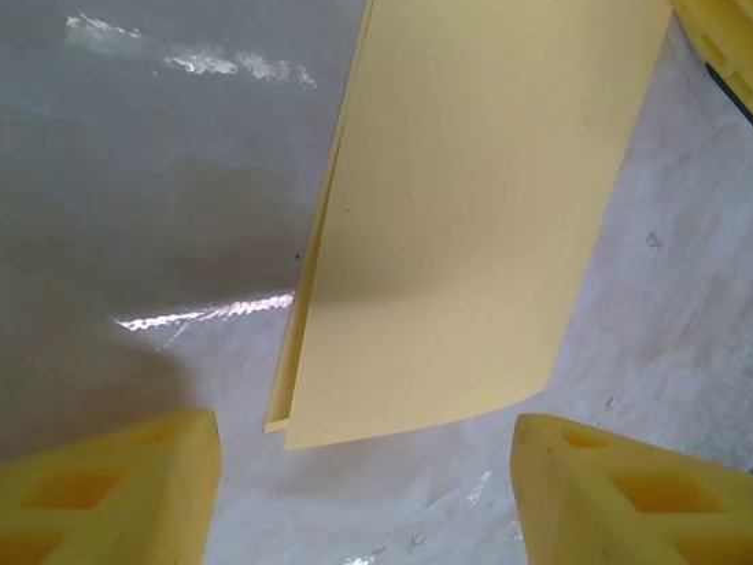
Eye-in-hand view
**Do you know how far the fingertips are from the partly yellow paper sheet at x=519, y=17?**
8.8cm.

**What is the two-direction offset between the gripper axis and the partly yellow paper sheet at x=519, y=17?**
3.1cm to the right, 6.5cm up.

